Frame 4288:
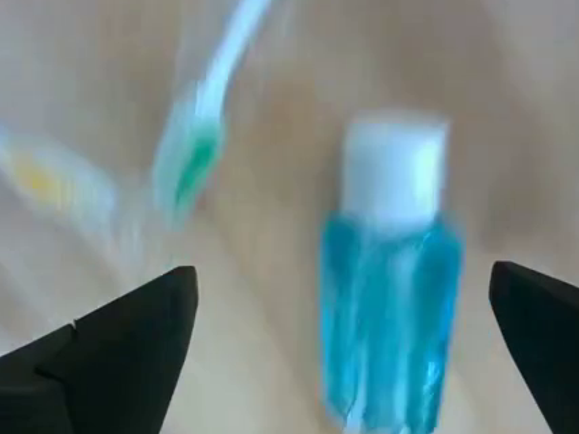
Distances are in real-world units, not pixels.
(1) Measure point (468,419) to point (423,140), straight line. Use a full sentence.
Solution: A string stretched from point (468,419) to point (423,140) would measure 9.6 centimeters.
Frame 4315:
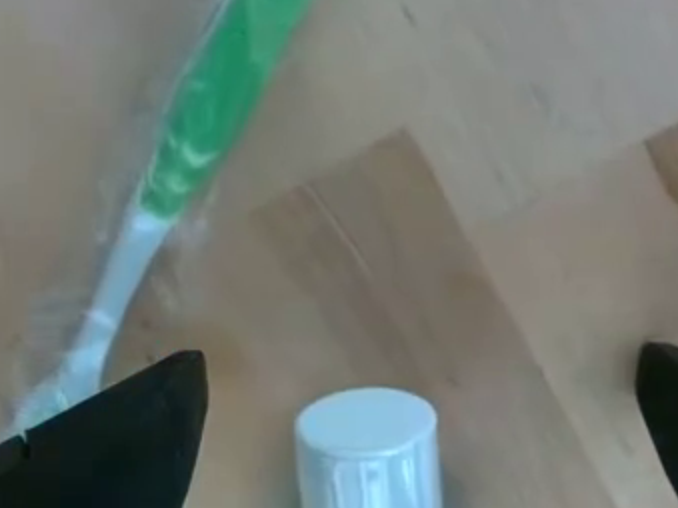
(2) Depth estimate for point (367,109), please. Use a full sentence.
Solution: The distance from the camera to point (367,109) is 10.1 centimeters.
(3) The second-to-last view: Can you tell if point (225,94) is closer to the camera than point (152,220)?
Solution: yes
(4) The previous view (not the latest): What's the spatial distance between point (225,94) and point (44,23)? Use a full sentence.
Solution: Going straight from point (225,94) to point (44,23) covers 5.3 centimeters.
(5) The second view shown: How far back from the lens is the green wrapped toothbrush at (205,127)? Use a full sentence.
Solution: From the lens, the green wrapped toothbrush at (205,127) is about 10.5 centimeters away.
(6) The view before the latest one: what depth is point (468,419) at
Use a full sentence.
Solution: From the lens, point (468,419) is about 14.1 centimeters away.
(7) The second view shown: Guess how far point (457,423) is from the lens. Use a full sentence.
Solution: Point (457,423) appears at a camera distance of 11.2 centimeters.
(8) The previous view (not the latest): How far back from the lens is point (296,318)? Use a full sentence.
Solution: Measured from the camera, point (296,318) is 14.1 centimeters away.
